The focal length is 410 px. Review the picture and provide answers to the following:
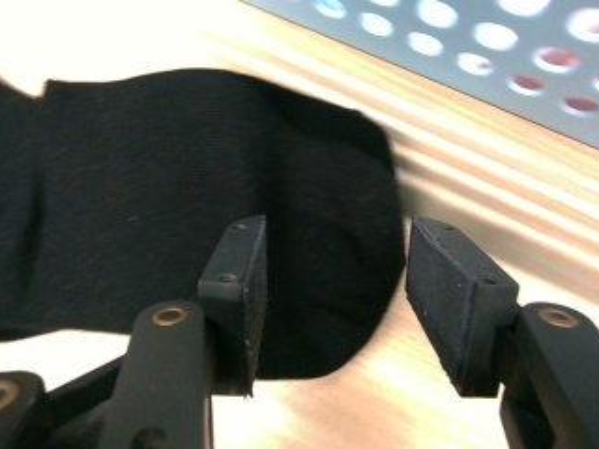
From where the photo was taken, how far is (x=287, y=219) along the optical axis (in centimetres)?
12.0

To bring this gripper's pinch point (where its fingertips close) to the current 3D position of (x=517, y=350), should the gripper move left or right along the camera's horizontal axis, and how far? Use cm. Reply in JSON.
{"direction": "right", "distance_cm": 2.7}

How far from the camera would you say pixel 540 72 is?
0.103 m

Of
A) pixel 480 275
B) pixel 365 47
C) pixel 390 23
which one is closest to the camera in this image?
pixel 480 275

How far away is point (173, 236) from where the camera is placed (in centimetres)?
12.3

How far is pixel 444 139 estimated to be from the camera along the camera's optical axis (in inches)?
5.31

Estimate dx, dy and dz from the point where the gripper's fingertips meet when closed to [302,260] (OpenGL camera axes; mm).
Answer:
(-9, -4, -8)

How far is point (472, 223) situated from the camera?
132 mm

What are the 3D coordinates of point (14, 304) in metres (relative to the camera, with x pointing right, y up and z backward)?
(-0.094, -0.026, -0.134)

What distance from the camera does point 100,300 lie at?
4.94 inches

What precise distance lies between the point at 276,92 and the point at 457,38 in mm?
62

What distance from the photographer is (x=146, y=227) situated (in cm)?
12.5

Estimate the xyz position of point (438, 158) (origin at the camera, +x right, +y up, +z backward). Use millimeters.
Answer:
(46, 22, -135)

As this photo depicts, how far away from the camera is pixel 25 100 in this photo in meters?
0.153

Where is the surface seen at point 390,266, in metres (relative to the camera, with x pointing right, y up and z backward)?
(0.027, -0.012, -0.119)

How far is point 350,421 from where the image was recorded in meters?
0.132

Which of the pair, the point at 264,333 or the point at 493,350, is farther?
the point at 264,333

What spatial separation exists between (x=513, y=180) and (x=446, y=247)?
67 millimetres

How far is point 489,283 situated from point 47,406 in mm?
71

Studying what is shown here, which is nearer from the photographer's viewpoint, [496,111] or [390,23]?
[390,23]

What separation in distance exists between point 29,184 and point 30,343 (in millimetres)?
56

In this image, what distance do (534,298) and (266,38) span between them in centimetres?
12.6

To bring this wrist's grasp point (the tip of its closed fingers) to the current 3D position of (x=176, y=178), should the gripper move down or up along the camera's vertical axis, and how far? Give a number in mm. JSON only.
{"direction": "up", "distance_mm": 20}

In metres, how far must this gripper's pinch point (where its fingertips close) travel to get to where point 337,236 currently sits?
0.010

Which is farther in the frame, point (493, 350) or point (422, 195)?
point (422, 195)

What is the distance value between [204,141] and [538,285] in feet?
0.372

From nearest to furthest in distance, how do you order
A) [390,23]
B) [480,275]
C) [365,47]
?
[480,275]
[390,23]
[365,47]
